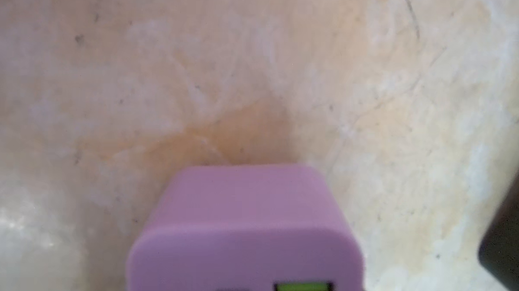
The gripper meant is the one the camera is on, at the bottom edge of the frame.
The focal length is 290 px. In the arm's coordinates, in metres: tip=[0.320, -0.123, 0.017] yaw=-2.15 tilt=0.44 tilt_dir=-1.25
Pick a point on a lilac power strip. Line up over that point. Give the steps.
Lilac power strip: at (246, 260)
Going straight down, the gripper lands at: (246, 283)
Offset right in the image ~ -0.009 m
Offset up in the image ~ 0.028 m
Image right, in the arm's axes = (cos(yaw), sin(yaw)) = (cos(-2.15), sin(-2.15)) = (-0.547, -0.837)
Image up, in the arm's axes = (-sin(yaw), cos(yaw)) = (0.837, -0.547)
Move = offset right * image right + offset up * image up = -0.009 * (-0.547, -0.837) + 0.028 * (0.837, -0.547) = (0.028, -0.008) m
New position = tip + move = (0.320, -0.123) + (0.028, -0.008) = (0.348, -0.131) m
Distance to move = sqrt(0.028**2 + (-0.008)**2) = 0.029 m
Already lined up (within 0.02 m)? 0.029 >= 0.02, so no
